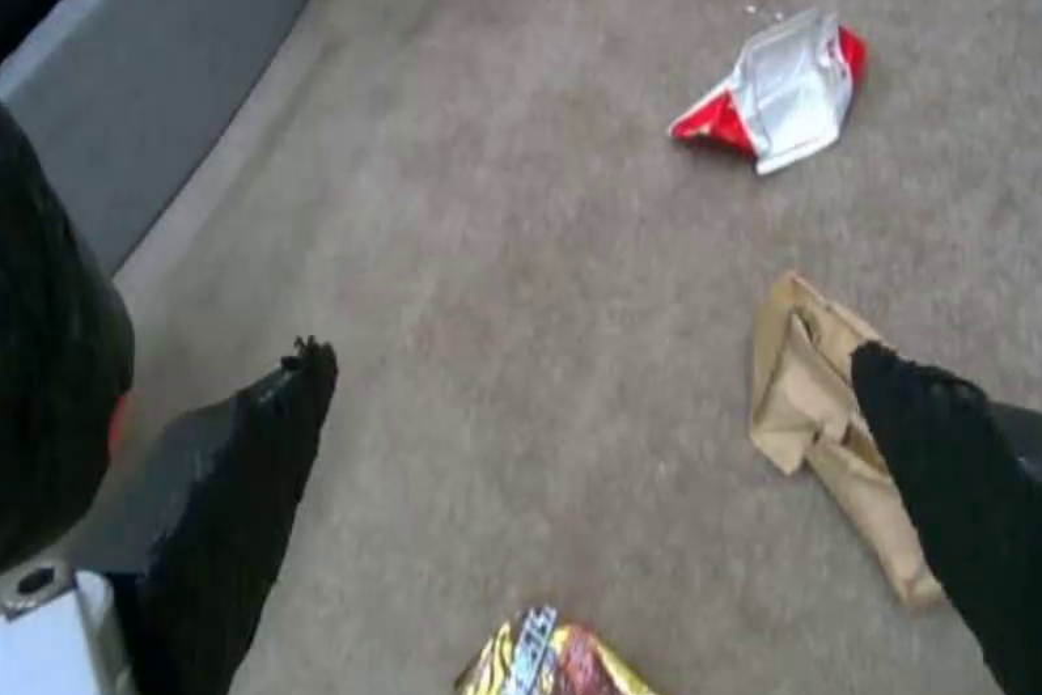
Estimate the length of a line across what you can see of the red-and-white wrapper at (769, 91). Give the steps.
True size ≈ 9.7 cm
Edges: (735, 60), (830, 146)
Size in the image = sqrt((830 - 735)^2 + (146 - 60)^2) = 128 px
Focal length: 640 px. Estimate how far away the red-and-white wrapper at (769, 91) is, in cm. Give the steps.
Distance = focal length * true size / size in the image = 640 * 9.7 / 128 = 48.5 cm
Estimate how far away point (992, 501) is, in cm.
8.9
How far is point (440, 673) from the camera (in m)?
0.416
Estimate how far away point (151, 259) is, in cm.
75.6
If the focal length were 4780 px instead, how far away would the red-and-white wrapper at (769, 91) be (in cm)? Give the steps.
Distance = focal length * true size / size in the image = 4780 * 9.7 / 128 = 362.2 cm
